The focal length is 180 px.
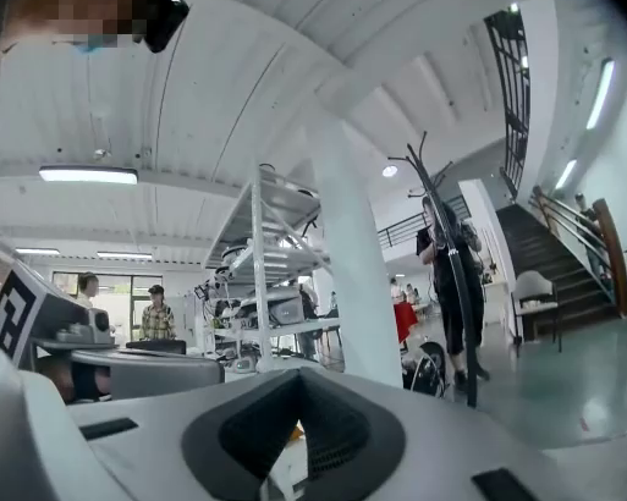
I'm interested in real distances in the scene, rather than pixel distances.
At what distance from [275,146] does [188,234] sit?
2391 millimetres

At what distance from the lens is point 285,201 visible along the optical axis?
3.818 feet

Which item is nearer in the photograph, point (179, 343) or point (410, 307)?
point (179, 343)

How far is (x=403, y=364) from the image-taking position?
0.973 metres

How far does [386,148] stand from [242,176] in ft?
14.408

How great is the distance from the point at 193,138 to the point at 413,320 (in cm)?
328.8

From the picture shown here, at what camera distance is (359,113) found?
366.9 centimetres

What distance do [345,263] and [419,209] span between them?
576.2cm

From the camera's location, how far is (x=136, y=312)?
330.9 cm

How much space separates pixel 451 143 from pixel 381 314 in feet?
20.380

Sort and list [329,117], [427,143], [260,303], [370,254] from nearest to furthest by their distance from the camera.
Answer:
[260,303] → [370,254] → [329,117] → [427,143]

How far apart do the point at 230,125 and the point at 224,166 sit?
0.535m

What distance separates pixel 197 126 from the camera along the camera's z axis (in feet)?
4.328

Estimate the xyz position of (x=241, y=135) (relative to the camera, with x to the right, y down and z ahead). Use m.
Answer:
(-0.653, -1.097, 1.538)

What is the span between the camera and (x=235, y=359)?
1.222 m

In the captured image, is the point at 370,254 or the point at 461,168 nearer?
the point at 370,254

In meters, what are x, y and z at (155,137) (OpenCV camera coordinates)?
(-1.412, -1.092, 1.249)

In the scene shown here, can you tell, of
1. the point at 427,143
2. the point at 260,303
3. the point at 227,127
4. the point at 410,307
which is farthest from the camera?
the point at 427,143

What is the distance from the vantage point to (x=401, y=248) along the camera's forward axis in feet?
19.670

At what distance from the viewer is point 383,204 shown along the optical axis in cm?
665.8

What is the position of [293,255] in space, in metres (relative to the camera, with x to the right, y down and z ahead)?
(-0.109, 0.030, 1.021)

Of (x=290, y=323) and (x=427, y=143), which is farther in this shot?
(x=427, y=143)

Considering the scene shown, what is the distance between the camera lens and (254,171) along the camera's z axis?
0.902m
